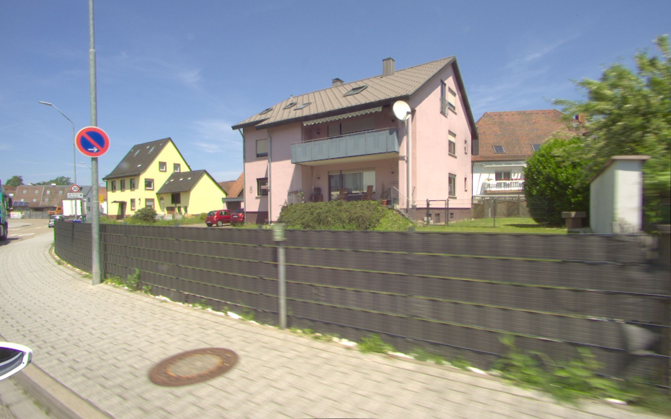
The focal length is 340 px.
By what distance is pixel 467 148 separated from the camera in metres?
27.5

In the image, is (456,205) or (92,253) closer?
(92,253)

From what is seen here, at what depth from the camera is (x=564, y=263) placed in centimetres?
263

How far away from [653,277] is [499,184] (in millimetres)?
39337

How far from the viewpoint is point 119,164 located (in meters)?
56.7

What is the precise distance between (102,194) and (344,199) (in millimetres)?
58744

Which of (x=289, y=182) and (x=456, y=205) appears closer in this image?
(x=289, y=182)

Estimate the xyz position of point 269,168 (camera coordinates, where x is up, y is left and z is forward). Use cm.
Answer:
(313, 453, 2355)

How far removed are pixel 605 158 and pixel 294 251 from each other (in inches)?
279

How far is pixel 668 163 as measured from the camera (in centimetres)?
540

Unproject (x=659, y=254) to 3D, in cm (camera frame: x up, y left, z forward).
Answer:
(-30, -257, 272)

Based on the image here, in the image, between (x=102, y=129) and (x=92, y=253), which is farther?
(x=92, y=253)

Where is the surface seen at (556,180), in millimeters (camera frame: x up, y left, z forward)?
(1368, -8941, 13922)

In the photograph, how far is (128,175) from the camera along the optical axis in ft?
167

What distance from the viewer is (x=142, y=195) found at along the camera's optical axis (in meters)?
49.9

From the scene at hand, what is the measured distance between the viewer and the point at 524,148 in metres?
40.0

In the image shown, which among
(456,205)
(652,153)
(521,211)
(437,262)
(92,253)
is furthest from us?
(521,211)

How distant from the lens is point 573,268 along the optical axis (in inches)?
102

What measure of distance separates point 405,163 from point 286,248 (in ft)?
47.5

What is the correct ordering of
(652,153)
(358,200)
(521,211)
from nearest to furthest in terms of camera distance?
(652,153)
(358,200)
(521,211)

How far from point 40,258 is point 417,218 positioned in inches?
620

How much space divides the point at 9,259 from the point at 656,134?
696 inches

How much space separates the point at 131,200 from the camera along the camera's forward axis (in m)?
51.4
